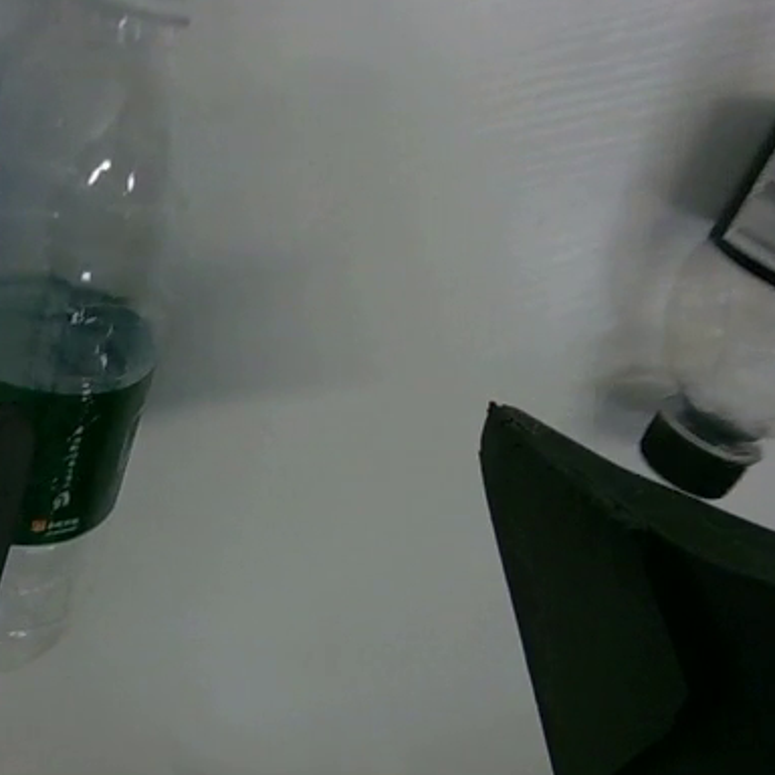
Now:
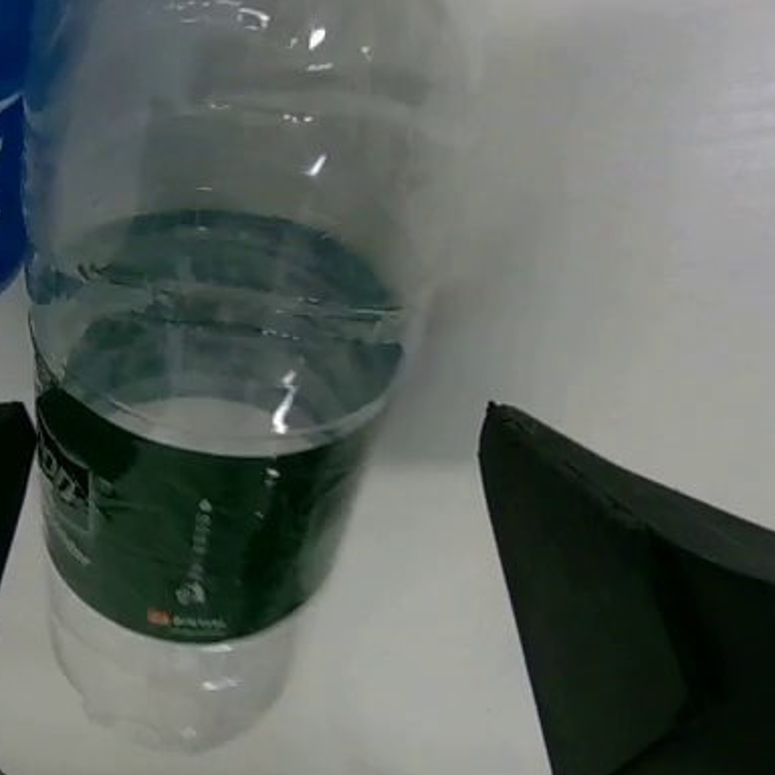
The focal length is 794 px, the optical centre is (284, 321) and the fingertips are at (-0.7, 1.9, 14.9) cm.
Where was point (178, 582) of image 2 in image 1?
[56, 492]
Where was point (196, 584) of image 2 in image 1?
[67, 491]
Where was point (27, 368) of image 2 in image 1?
out of view
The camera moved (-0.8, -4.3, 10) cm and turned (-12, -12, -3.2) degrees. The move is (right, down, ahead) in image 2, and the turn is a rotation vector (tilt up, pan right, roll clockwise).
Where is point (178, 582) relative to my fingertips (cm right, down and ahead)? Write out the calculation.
Same point in image 1: (56, 492)
Lens distortion: small
With the camera's turn undone = (56, 492) rotated by (12, 12, 3.2) degrees = (227, 312)
Parallax in y = 312 - 582 = -270 px
Pixels from centre = 312 - 321 = -9 px
Depth = (focal length · move down - pixels from centre · move ahead) / parallax = (794 · (-4.3) - (-9) · 10) / (-270) = (-3414.2 - (-90)) / (-270) = -3324.2 / (-270) = 12.3 cm
Right of the camera = (x - centre x) · depth / focal length = (178 - 284) · 12.3 / 794 = -1.6 cm
Down from the camera = (y - centre y) · depth / focal length = (582 - 321) · 12.3 / 794 = 4.0 cm
Offset = (right, down, depth) - fingertips = (-1.6, 4.0, 12.3) - (-0.7, 1.9, 14.9) = (-0.9, 2.1, -2.6) cm
Between the fingers? maybe
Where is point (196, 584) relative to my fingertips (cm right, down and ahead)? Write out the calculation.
Same point in image 1: (67, 491)
Lens distortion: small
With the camera's turn undone = (67, 491) rotated by (12, 12, 3.2) degrees = (237, 312)
Parallax in y = 312 - 584 = -272 px
Pixels from centre = 312 - 321 = -9 px
Depth = (focal length · move down - pixels from centre · move ahead) / parallax = (794 · (-4.3) - (-9) · 10) / (-272) = (-3414.2 - (-90)) / (-272) = -3324.2 / (-272) = 12.2 cm
Right of the camera = (x - centre x) · depth / focal length = (196 - 284) · 12.2 / 794 = -1.4 cm
Down from the camera = (y - centre y) · depth / focal length = (584 - 321) · 12.2 / 794 = 4.0 cm
Offset = (right, down, depth) - fingertips = (-1.4, 4.0, 12.2) - (-0.7, 1.9, 14.9) = (-0.7, 2.1, -2.7) cm
Between the fingers? maybe
